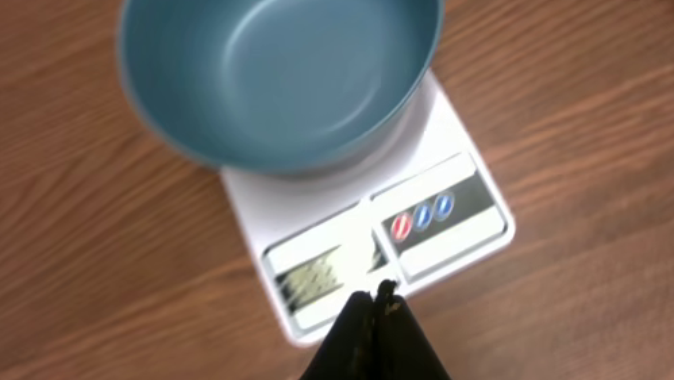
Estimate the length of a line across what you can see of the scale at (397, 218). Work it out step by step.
Physical size ≈ 15.4 cm
Edge pixels: (254, 263), (480, 155)
Size in the image = √((480 - 254)² + (263 - 155)²) = 250 px
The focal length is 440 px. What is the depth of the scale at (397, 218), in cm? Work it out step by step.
Depth = focal length × physical size / size in the image = 440 × 15.4 / 250 = 27.1 cm
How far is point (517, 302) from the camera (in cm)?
26.7
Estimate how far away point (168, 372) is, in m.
0.277
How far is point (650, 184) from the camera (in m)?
0.277
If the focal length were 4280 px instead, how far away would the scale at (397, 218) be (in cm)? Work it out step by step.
Depth = focal length × physical size / size in the image = 4280 × 15.4 / 250 = 263.6 cm
